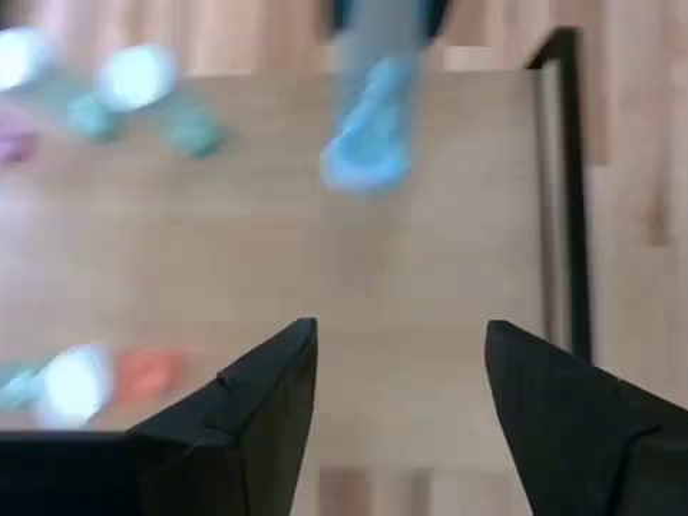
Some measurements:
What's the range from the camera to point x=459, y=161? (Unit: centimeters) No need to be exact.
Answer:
It's about 22 cm away.
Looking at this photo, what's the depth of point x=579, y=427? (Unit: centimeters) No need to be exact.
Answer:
The depth is 7 cm.
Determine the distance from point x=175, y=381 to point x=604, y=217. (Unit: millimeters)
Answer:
324 mm
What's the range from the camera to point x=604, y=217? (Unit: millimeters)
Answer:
Point x=604, y=217 sits about 351 mm away.
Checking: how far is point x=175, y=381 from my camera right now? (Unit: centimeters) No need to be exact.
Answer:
Approximately 22 cm.
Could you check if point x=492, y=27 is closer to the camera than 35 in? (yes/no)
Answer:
yes
